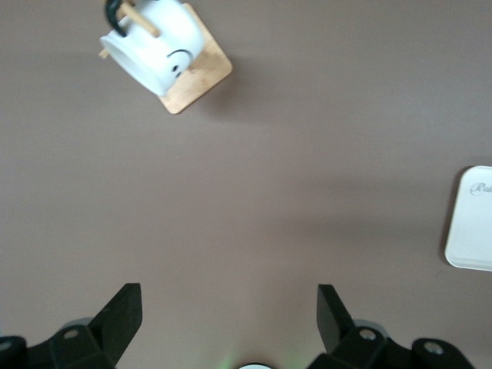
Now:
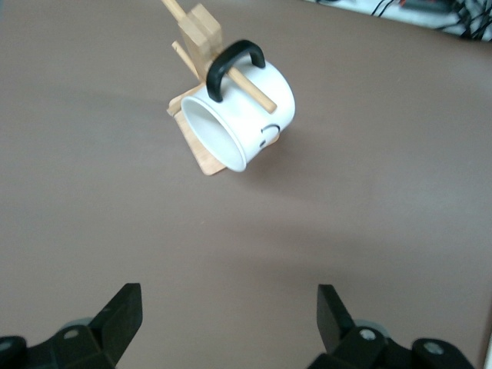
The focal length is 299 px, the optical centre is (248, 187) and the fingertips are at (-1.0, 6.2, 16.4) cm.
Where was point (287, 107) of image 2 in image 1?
[190, 32]
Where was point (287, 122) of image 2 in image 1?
[198, 47]
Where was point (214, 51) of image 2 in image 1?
out of view
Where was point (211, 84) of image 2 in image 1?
[111, 21]
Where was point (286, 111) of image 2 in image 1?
[191, 36]
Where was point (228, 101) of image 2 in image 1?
[131, 35]
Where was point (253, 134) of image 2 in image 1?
[162, 61]
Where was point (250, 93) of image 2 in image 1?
[138, 23]
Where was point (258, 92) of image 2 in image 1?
[144, 19]
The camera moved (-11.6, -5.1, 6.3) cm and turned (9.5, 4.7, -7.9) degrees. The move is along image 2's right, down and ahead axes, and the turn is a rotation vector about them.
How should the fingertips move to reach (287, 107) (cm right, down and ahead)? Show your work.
Match in image 1: (190, 32)
Lens distortion: small
Corrected for the turn = (190, 32) rotated by (-9.5, -4.7, 7.9) degrees = (187, 81)
Parallax in x = 187 - 287 = -100 px
Pixels from centre = 187 - 248 = -61 px
Depth = (focal length · move right - pixels from centre · move ahead) / parallax = (299 · (-11.6) - (-61) · 6.3) / (-100) = (-3468.4 - (-384.3)) / (-100) = -3084.1 / (-100) = 30.8 cm
Right of the camera = (x - centre x) · depth / focal length = (287 - 248) · 30.8 / 299 = 4.0 cm
Down from the camera = (y - centre y) · depth / focal length = (107 - 187) · 30.8 / 299 = -8.2 cm
From the fingertips = (right, down, depth) - fingertips = (4.0, -8.2, 30.8) - (-1.0, 6.2, 16.4) = (5.0, -14.4, 14.4) cm
Would the fingertips close on that exact spot? no
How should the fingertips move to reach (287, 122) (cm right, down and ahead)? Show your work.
Match in image 1: (198, 47)
Lens distortion: small
Corrected for the turn = (198, 47) rotated by (-9.5, -4.7, 7.9) degrees = (192, 95)
Parallax in x = 192 - 287 = -95 px
Pixels from centre = 192 - 248 = -56 px
Depth = (focal length · move right - pixels from centre · move ahead) / parallax = (299 · (-11.6) - (-56) · 6.3) / (-95) = (-3468.4 - (-352.8)) / (-95) = -3115.6 / (-95) = 32.8 cm
Right of the camera = (x - centre x) · depth / focal length = (287 - 248) · 32.8 / 299 = 4.3 cm
Down from the camera = (y - centre y) · depth / focal length = (122 - 187) · 32.8 / 299 = -7.1 cm
From the fingertips = (right, down, depth) - fingertips = (4.3, -7.1, 32.8) - (-1.0, 6.2, 16.4) = (5.3, -13.3, 16.4) cm
Would the fingertips close on that exact spot? no
